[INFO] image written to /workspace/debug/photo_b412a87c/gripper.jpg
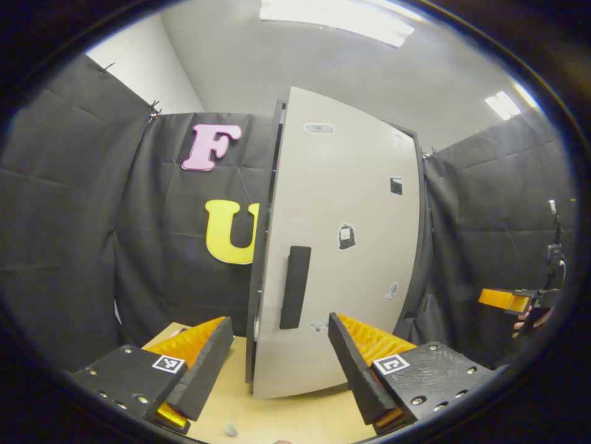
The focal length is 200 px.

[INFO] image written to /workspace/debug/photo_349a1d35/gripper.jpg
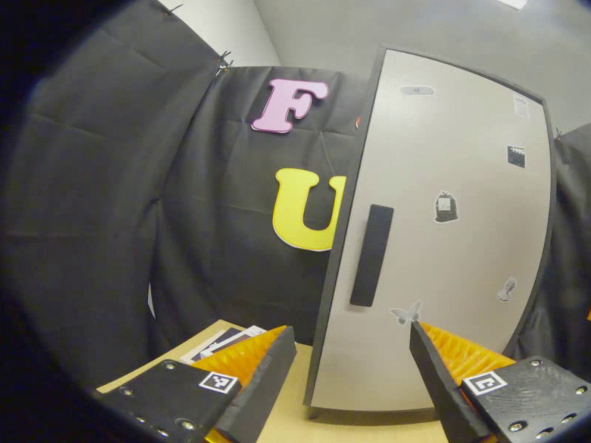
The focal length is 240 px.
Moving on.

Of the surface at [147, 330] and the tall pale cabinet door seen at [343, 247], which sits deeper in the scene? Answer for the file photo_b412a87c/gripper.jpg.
the surface at [147, 330]
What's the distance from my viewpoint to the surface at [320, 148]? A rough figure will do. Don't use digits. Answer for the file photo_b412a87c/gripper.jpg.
three hundred ninety-two millimetres
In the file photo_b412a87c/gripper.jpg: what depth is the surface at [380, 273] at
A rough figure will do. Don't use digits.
four hundred ten millimetres
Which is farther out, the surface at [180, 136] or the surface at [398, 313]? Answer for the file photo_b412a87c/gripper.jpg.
the surface at [180, 136]
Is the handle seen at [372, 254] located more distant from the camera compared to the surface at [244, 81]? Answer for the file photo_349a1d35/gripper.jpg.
no
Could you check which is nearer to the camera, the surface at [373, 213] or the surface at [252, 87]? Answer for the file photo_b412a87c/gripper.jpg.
the surface at [373, 213]
